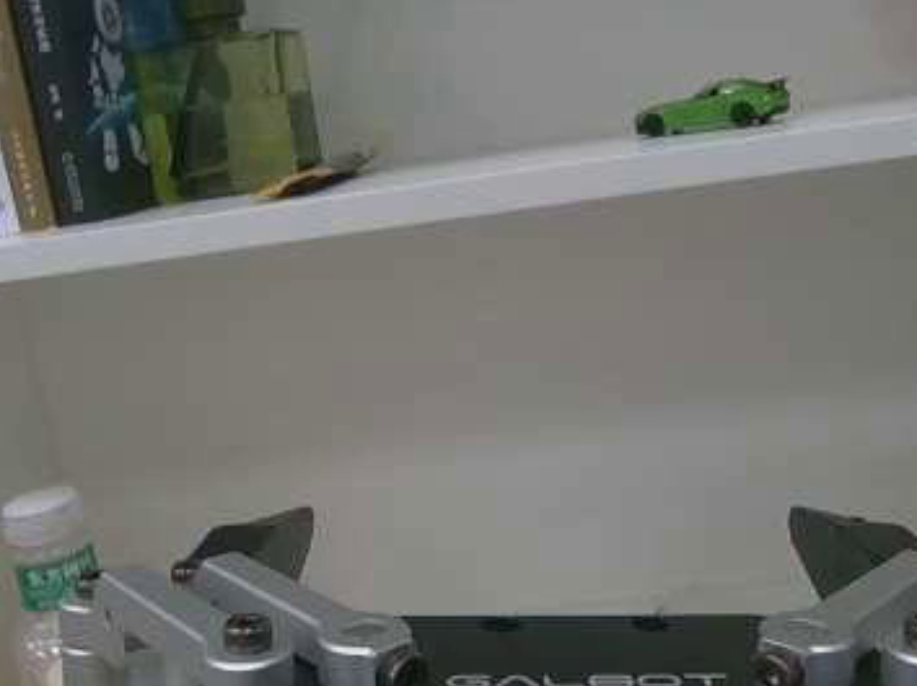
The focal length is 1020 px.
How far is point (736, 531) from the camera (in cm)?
74.4
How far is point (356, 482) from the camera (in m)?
0.751
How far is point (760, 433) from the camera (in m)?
0.729
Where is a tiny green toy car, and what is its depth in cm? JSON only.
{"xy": [731, 104], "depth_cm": 52.3}
